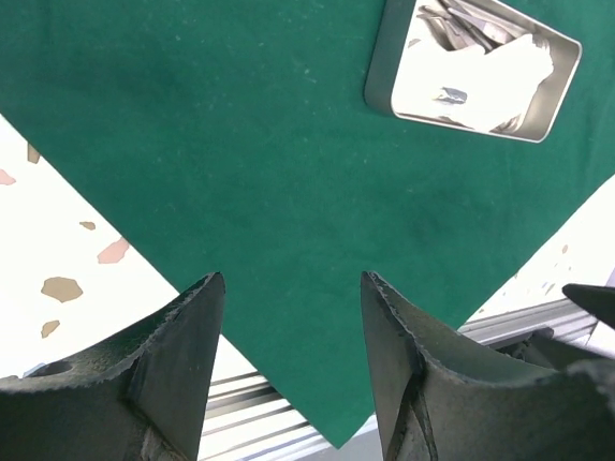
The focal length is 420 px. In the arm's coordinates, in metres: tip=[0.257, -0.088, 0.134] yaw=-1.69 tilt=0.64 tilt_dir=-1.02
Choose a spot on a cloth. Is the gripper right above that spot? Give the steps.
Cloth: pixel (186, 79)
Spot straight below the gripper: (192, 167)
Error right in the picture ~ 0.003 m
Error up in the picture ~ 0.050 m
Picture right, in the arm's axes = (cos(yaw), sin(yaw)) = (cos(-1.69), sin(-1.69)) = (-0.119, -0.993)
Picture up, in the arm's axes = (-sin(yaw), cos(yaw)) = (0.993, -0.119)
Move = error right * picture right + error up * picture up = 0.003 * (-0.119, -0.993) + 0.050 * (0.993, -0.119) = (0.049, -0.009) m
New position = tip + move = (0.257, -0.088) + (0.049, -0.009) = (0.306, -0.097) m
Length of the move = sqrt(0.049**2 + (-0.009)**2) = 0.050 m
Lined up (within 0.02 m)? 0.050 >= 0.02, so no
